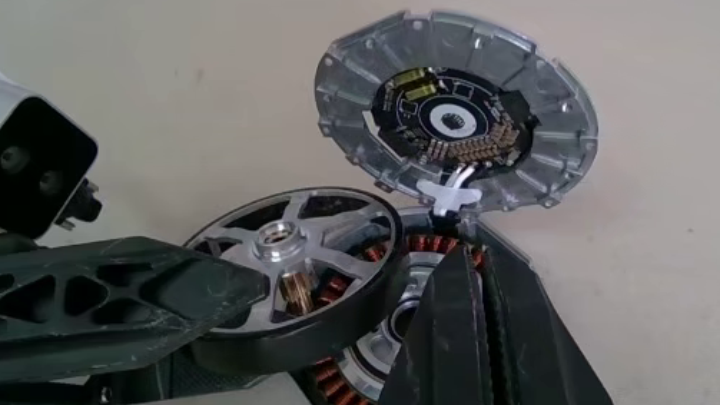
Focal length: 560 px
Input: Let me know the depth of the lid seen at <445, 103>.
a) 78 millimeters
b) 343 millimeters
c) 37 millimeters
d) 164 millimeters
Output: d) 164 millimeters
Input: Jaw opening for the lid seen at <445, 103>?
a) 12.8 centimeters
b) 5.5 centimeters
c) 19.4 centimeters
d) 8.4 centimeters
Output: d) 8.4 centimeters
